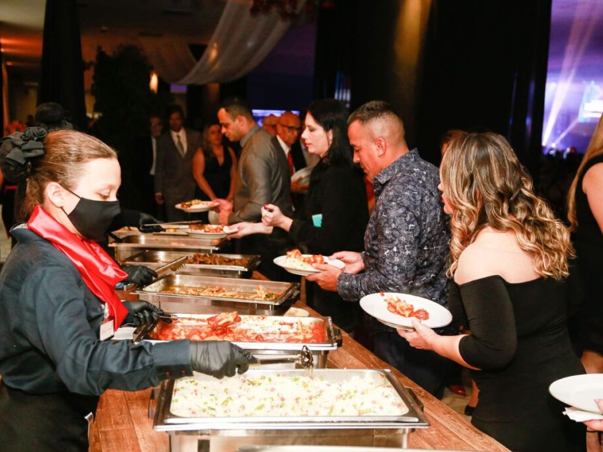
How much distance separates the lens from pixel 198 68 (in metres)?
7.73

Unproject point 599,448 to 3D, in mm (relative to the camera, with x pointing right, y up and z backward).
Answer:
(1215, -907, -2445)

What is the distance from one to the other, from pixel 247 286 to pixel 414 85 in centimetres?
191

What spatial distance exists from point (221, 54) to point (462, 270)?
5813mm

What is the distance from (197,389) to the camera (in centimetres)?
133

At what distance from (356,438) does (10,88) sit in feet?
59.9

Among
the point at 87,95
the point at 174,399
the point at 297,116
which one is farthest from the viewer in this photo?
the point at 87,95

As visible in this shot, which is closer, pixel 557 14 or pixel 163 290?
pixel 163 290

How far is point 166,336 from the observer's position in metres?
1.78

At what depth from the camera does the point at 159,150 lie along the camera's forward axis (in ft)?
20.6

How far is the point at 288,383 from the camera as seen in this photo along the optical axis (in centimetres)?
139

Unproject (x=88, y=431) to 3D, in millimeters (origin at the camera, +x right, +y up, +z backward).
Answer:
(-481, -462, -1340)

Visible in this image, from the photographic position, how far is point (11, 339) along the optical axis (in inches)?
48.8

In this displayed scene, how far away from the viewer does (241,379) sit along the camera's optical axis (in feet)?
4.58

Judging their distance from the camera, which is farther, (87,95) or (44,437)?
(87,95)

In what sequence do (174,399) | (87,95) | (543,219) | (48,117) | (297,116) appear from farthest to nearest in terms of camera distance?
(87,95) → (297,116) → (48,117) → (543,219) → (174,399)

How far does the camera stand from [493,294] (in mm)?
1463

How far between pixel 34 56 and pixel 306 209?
11786mm

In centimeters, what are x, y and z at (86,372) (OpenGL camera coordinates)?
(-40, -27, -110)

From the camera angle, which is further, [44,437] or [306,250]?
[306,250]

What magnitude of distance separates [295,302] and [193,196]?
4077 millimetres

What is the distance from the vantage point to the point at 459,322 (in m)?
1.69

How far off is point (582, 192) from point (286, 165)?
1.67 meters
